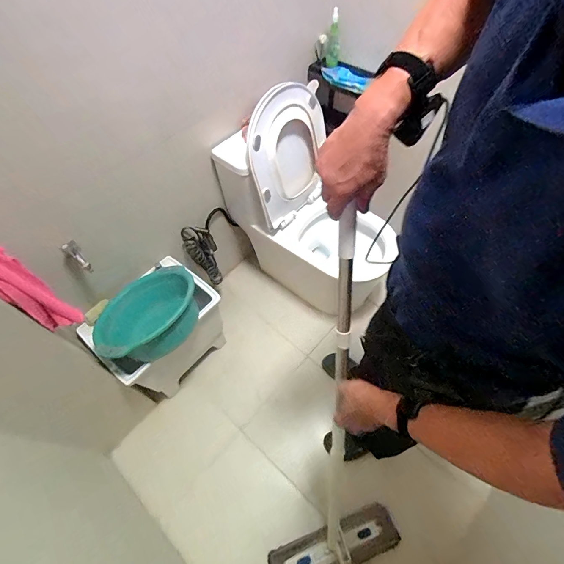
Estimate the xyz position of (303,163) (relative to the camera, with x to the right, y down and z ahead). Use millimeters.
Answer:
(76, -424, 1186)

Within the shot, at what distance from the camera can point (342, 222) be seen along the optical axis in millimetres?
510

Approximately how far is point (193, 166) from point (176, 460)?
1091 millimetres

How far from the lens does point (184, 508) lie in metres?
1.19

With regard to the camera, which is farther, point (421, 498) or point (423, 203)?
point (421, 498)

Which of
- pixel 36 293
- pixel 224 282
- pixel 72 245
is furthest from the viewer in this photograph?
pixel 224 282

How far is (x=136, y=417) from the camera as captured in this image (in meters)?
1.31

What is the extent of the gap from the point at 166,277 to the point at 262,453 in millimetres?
769

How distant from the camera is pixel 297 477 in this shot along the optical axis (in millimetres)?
1234

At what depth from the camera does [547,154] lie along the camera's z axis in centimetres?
33.2

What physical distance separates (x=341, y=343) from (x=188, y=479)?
3.263ft

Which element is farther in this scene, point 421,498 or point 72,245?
point 421,498

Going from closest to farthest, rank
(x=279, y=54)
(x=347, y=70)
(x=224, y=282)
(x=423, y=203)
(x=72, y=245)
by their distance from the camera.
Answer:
(x=423, y=203), (x=72, y=245), (x=279, y=54), (x=347, y=70), (x=224, y=282)

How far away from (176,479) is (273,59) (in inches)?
60.10

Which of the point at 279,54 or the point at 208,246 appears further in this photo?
the point at 208,246

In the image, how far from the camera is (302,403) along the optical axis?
1364 mm

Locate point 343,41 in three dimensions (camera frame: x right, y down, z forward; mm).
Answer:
(230, -892, 1226)

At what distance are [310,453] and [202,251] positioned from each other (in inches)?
35.49

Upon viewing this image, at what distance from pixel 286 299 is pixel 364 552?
93.9 centimetres

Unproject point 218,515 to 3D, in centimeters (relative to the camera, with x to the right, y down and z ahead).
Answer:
(-23.0, 83.8, 118.5)

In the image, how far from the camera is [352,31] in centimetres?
118.9

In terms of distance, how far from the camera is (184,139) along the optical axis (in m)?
1.03

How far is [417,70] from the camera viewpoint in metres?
0.38
